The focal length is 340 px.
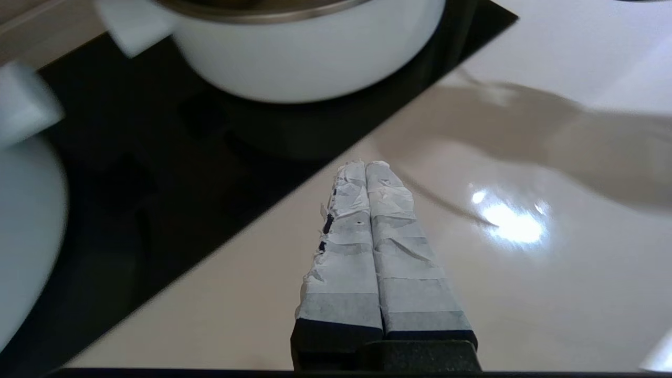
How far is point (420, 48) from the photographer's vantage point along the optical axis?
14.59 inches

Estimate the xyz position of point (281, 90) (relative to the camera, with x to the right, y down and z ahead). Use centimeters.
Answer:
(-5.3, -10.0, 32.7)

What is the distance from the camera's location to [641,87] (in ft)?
1.133

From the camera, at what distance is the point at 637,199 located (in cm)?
29.4

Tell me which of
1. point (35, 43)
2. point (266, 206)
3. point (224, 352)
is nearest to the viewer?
point (224, 352)

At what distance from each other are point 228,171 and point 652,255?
37.8 centimetres

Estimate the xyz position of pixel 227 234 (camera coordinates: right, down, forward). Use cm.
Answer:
(-10.0, 3.7, 31.0)

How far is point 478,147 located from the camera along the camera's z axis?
0.331 m

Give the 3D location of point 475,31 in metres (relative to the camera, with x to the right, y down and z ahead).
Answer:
(0.161, -0.188, 0.390)

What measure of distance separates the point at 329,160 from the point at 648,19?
0.392m

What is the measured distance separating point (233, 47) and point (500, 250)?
28.2cm

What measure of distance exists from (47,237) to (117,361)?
13.4 centimetres

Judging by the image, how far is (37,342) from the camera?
0.282 metres

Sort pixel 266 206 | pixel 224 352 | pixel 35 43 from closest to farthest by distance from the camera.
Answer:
1. pixel 224 352
2. pixel 266 206
3. pixel 35 43

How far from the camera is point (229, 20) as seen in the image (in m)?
0.256

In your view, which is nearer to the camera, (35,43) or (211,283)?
(211,283)

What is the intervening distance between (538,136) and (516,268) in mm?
138

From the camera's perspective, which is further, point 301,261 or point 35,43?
point 35,43

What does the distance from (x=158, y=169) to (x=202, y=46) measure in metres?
0.134

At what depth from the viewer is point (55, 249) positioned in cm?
31.1

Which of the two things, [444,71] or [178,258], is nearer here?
[178,258]

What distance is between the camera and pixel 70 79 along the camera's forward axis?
0.428 metres

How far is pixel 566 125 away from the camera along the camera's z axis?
334 mm
